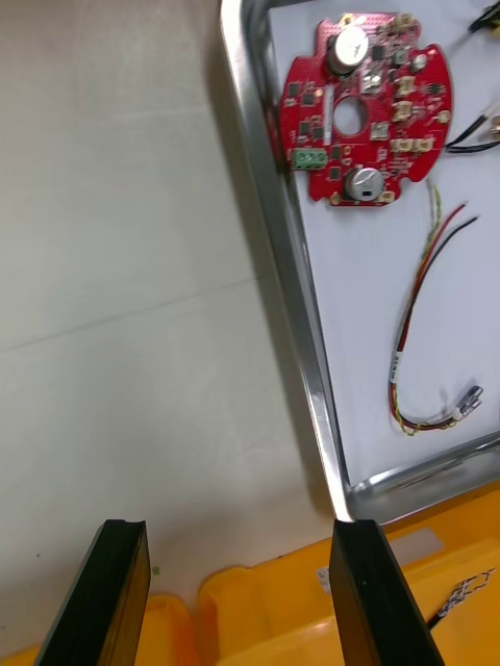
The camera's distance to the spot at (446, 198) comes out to 24.7 cm.
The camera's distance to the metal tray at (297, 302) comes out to 23.6 cm.
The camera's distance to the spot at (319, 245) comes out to 24.1 cm.
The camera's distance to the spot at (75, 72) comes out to 18.6 cm.
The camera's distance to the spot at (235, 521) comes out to 29.3 cm.
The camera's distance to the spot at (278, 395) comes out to 26.8 cm.
